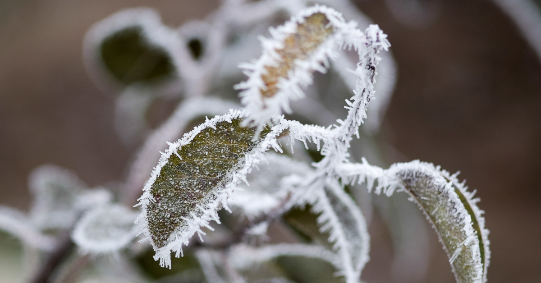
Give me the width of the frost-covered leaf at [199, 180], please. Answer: 1.9 cm
